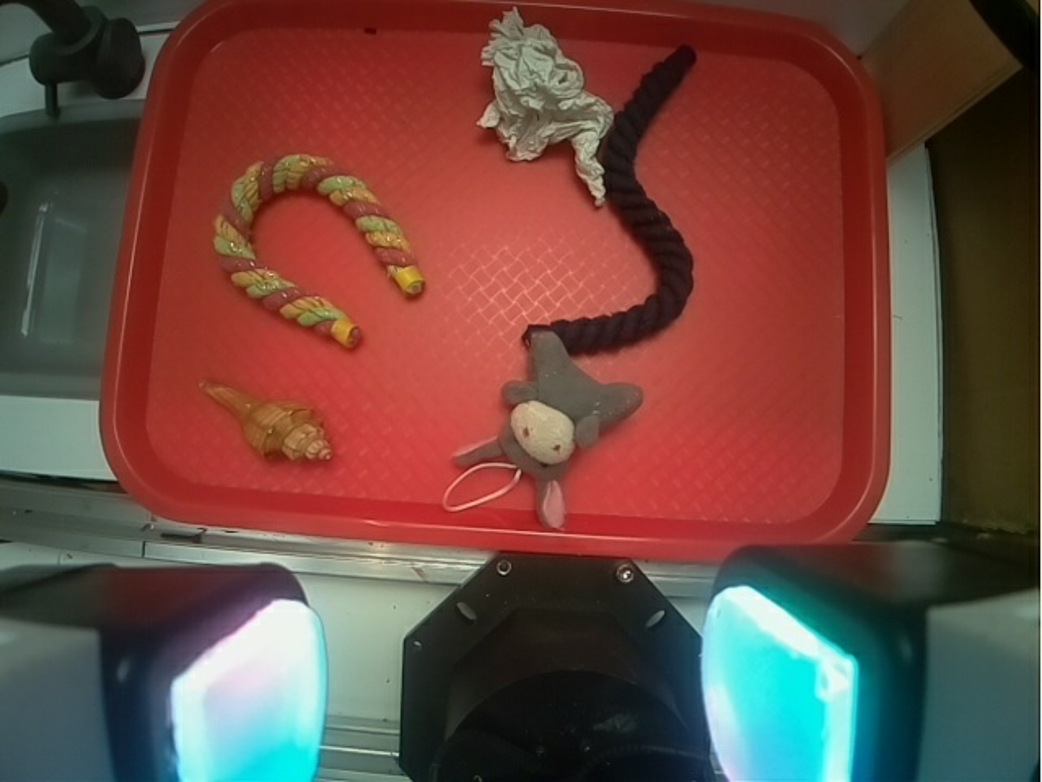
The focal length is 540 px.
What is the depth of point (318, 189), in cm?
27.7
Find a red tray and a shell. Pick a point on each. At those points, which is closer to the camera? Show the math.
Red tray: at (782, 326), depth ~ 27.8 cm
Shell: at (272, 426), depth ~ 25.0 cm
Comparison: 25.0 < 27.8
Closer: shell
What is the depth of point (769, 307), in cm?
27.8
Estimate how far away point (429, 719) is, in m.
0.244
